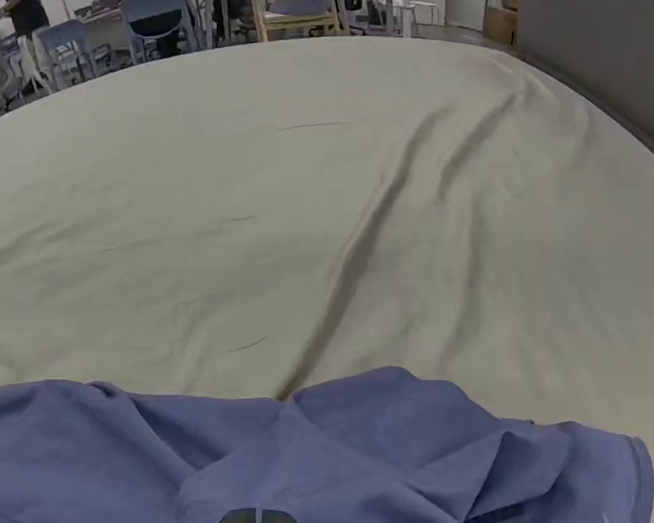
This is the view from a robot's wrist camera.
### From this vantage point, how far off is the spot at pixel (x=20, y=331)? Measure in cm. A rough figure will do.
About 26 centimeters from the camera.

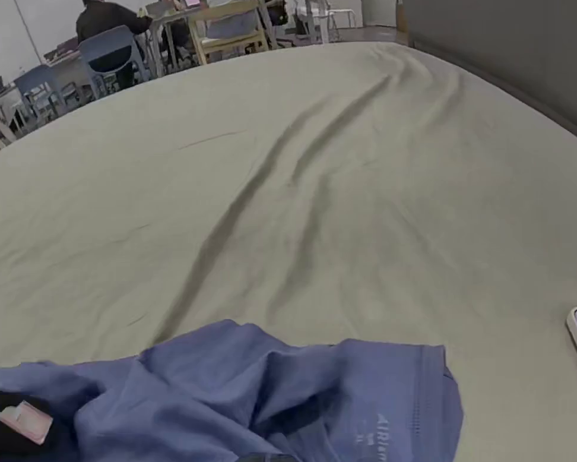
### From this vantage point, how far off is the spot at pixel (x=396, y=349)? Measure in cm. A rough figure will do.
About 18 centimeters from the camera.

